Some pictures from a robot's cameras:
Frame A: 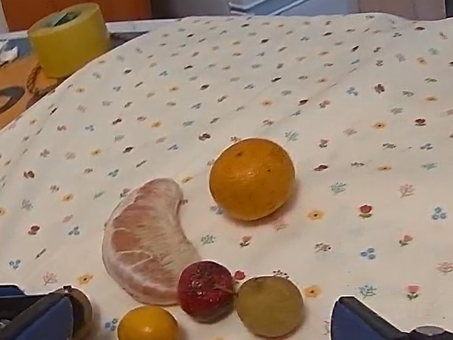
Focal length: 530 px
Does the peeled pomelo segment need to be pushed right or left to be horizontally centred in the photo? right
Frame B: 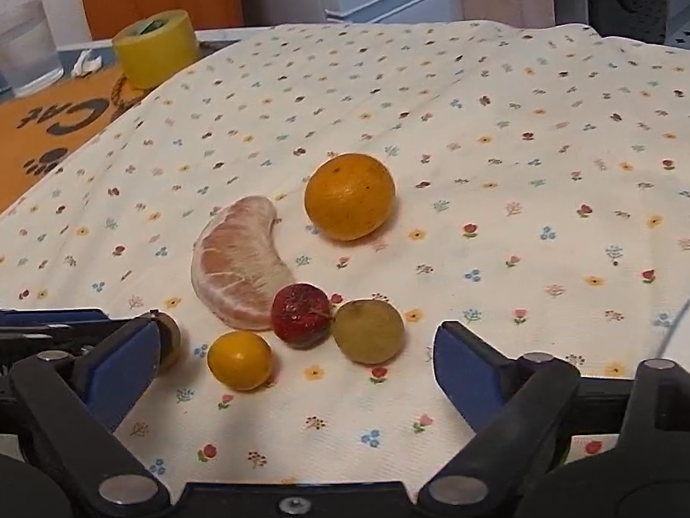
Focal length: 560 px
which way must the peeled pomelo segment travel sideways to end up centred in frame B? right
